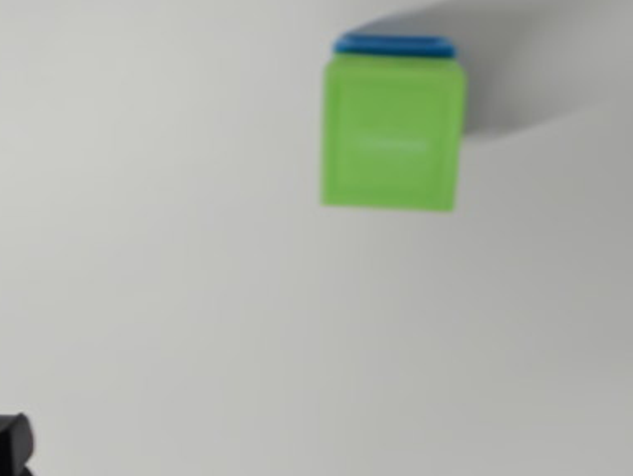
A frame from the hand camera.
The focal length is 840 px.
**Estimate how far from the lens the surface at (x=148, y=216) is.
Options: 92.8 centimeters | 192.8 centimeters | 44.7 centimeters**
44.7 centimeters

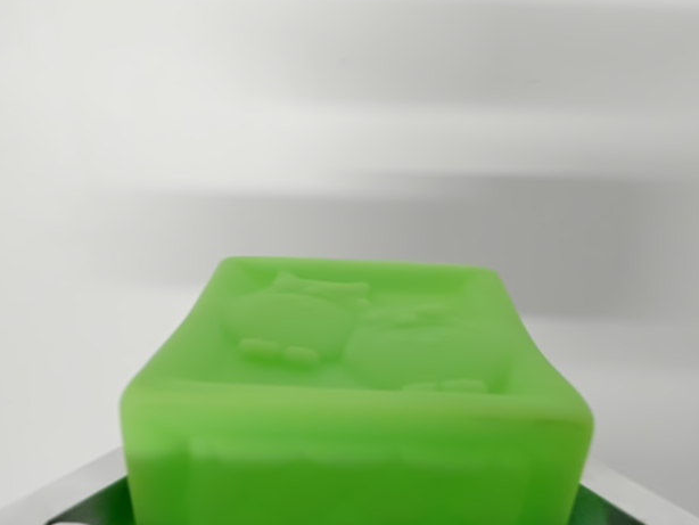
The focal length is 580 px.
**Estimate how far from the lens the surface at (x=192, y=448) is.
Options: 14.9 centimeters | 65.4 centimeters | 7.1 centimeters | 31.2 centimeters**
7.1 centimeters

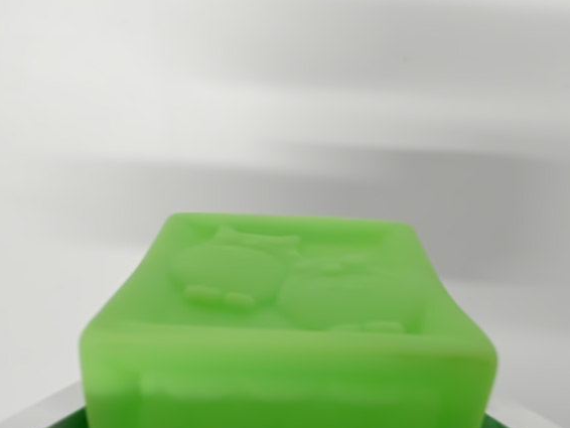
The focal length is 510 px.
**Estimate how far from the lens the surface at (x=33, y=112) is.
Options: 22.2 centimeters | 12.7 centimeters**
22.2 centimeters

